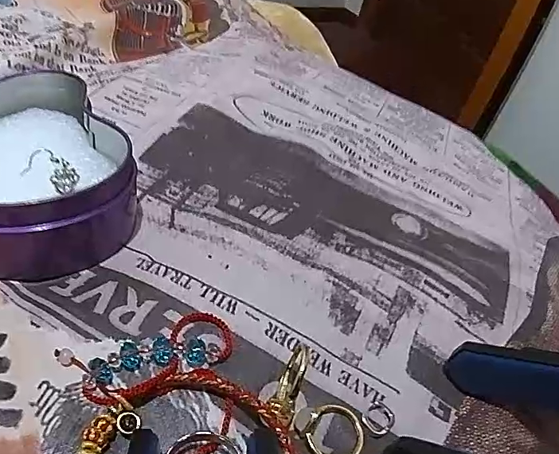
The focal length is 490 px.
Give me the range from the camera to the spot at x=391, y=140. 10.6 in
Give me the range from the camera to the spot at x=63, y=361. 5.2 in
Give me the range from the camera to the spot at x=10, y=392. 4.7 in
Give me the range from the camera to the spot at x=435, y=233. 8.2 in
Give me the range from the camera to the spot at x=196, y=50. 12.5 in
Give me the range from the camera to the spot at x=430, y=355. 6.3 in
